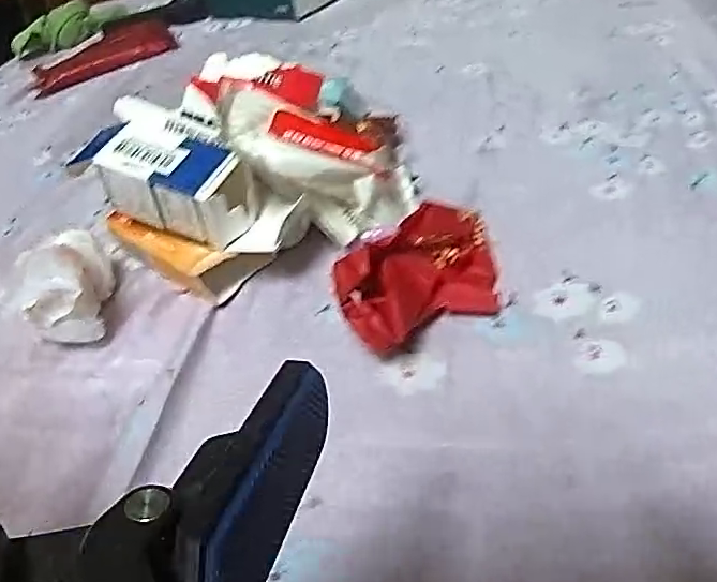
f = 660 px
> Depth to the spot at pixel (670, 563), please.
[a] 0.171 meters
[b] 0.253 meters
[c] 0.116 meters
a
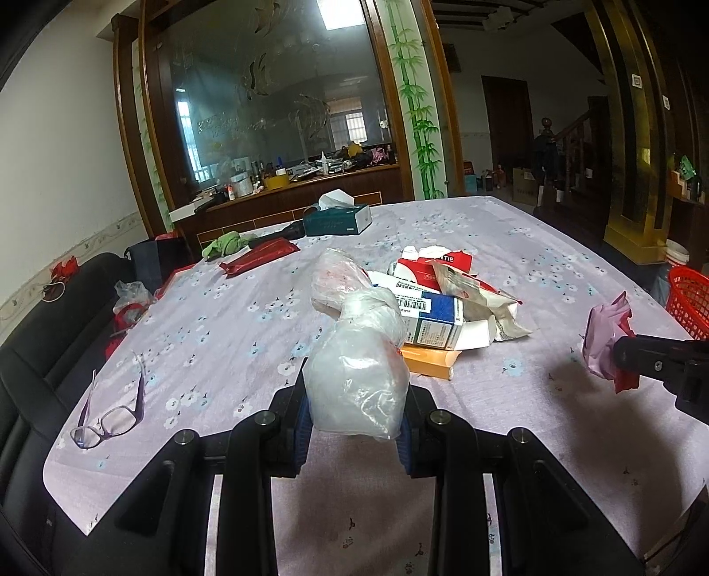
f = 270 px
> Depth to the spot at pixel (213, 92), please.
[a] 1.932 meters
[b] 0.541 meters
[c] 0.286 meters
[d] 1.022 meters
d
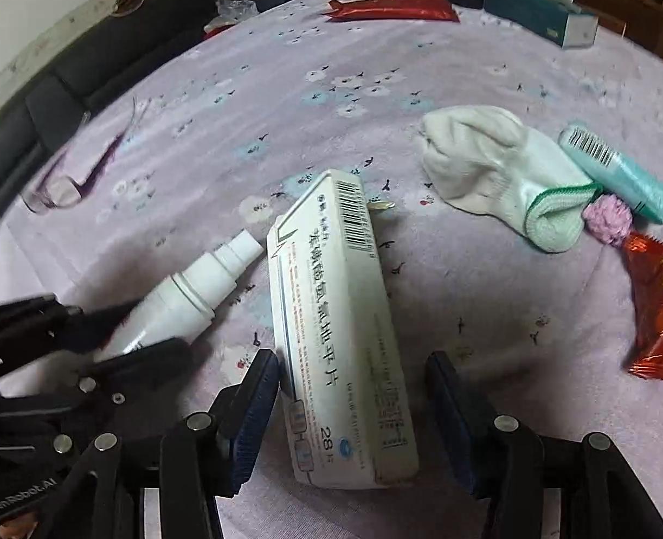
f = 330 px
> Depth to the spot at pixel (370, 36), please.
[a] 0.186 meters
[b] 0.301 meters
b
